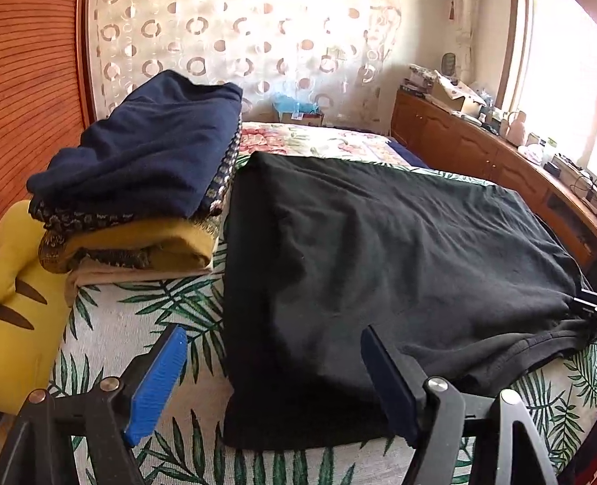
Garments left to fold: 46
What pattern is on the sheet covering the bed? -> It has green leafy fronds on a pale background.
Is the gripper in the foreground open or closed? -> The gripper is open, with a wide gap between its two fingers.
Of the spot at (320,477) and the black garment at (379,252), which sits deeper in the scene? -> The black garment at (379,252)
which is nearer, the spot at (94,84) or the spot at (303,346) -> The spot at (303,346)
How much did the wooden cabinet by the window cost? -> I can't tell from the photo.
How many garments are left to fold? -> 46 garments
